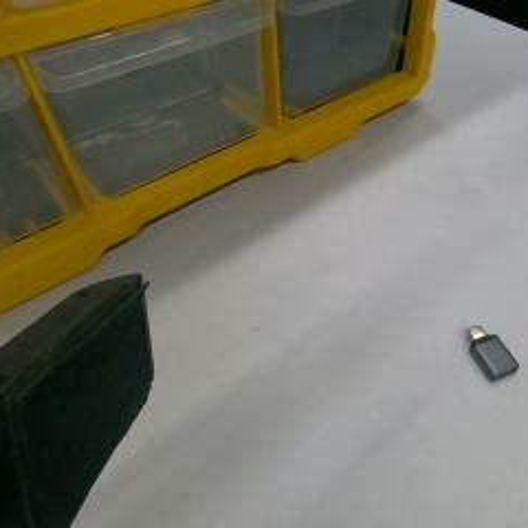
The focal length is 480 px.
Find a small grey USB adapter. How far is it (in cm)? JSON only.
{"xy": [498, 364], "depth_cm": 21.1}
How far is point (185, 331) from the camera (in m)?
0.223
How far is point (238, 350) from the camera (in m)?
0.217
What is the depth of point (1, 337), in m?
0.218
